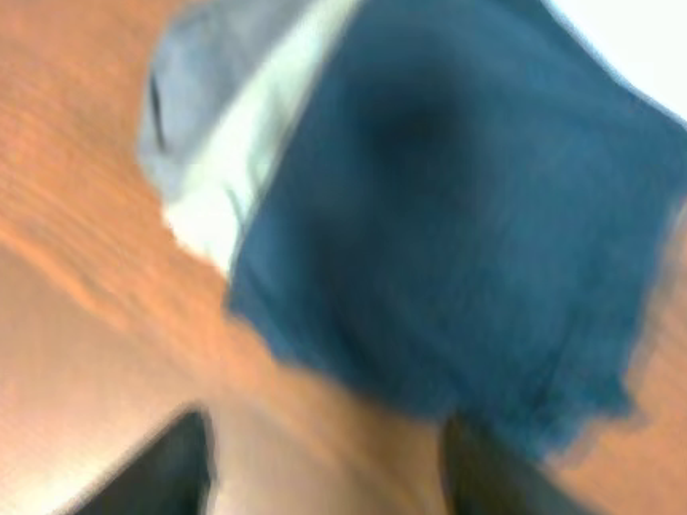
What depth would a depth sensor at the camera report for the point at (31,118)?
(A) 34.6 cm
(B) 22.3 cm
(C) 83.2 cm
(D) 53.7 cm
(A)
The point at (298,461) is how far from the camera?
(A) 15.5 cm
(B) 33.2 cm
(B)
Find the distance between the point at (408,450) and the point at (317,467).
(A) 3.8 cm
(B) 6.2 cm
(B)
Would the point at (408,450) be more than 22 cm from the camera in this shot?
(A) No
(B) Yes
(B)
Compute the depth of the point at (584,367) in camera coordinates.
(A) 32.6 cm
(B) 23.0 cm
(A)
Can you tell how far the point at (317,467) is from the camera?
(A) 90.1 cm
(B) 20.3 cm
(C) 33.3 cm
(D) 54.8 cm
(C)
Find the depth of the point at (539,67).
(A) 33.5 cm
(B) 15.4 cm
(A)
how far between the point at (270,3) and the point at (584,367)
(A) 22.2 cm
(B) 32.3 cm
(B)
